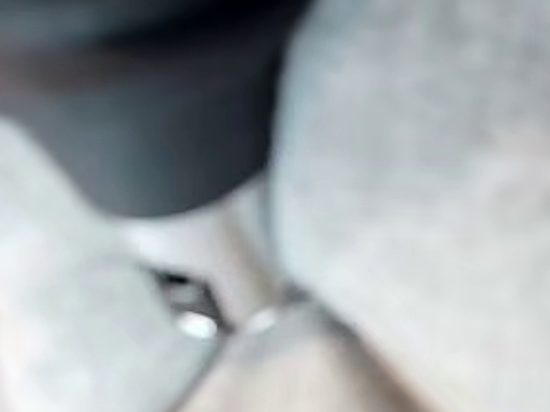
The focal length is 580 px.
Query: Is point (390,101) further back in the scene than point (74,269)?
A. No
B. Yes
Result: A. No
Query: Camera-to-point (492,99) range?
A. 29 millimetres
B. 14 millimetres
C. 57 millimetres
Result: C. 57 millimetres
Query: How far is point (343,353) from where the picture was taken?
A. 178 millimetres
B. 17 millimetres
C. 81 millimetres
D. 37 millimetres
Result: C. 81 millimetres
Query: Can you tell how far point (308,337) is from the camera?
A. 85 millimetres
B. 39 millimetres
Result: A. 85 millimetres
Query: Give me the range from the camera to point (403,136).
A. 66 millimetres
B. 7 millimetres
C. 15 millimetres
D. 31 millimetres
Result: A. 66 millimetres
